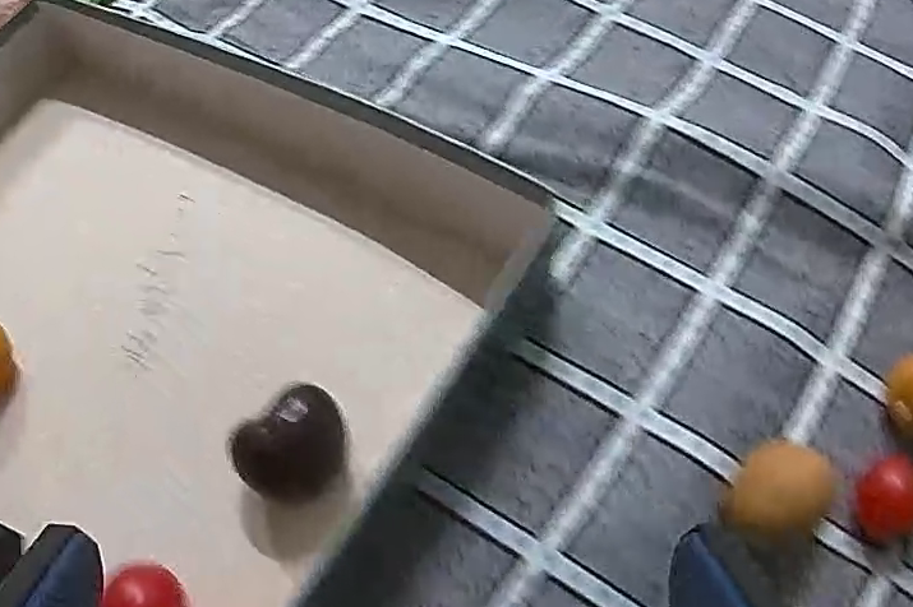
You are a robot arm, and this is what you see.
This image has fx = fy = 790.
With the least rotation, the arm should get the shallow beige tray @ [276, 91] off the edge of the image. Should the camera yaw right or left? Answer in JSON. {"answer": "right"}
Would the shallow beige tray @ [276, 91] get closer to the centre if the camera's view shifted left? Answer in JSON. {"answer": "yes"}
